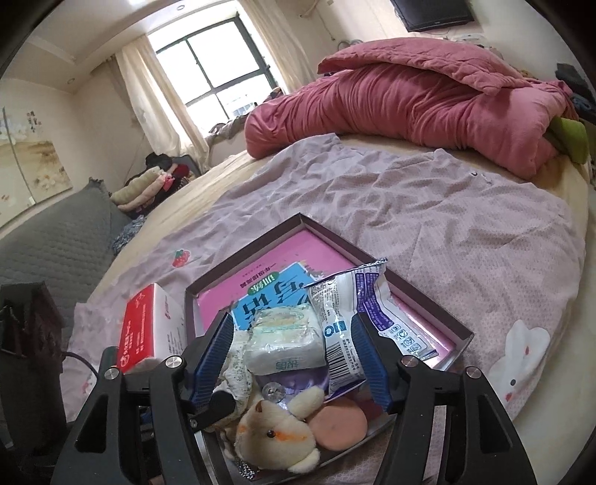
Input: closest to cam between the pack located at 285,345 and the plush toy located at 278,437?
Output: The plush toy.
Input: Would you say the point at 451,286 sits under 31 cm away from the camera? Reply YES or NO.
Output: YES.
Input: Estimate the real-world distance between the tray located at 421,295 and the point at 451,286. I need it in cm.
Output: 4.5 cm.
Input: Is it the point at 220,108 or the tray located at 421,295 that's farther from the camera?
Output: The point at 220,108.
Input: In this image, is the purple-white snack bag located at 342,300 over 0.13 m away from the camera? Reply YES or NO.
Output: YES.
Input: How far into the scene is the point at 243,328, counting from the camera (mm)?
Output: 268 mm.
